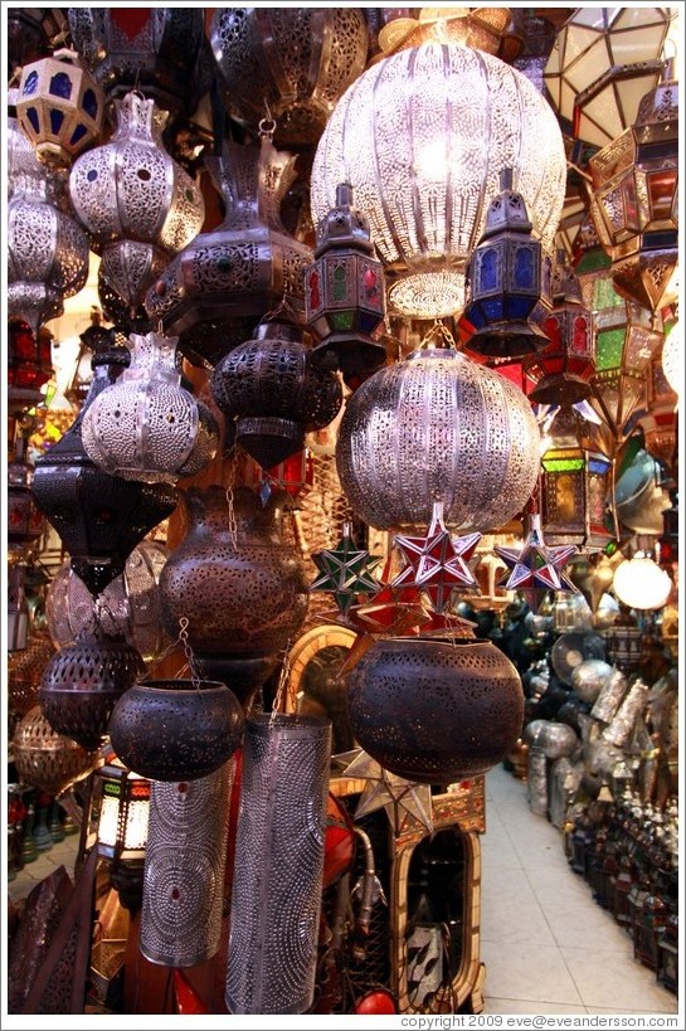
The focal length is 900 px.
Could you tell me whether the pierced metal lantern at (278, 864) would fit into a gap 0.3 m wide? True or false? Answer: true
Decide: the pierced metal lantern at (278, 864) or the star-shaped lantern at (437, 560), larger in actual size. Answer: The pierced metal lantern is the bigger object.
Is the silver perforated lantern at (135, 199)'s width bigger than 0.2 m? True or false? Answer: true
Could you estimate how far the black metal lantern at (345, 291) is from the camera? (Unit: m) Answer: Its depth is about 1.29 m.
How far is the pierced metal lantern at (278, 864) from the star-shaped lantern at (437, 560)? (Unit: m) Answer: ~0.65 m
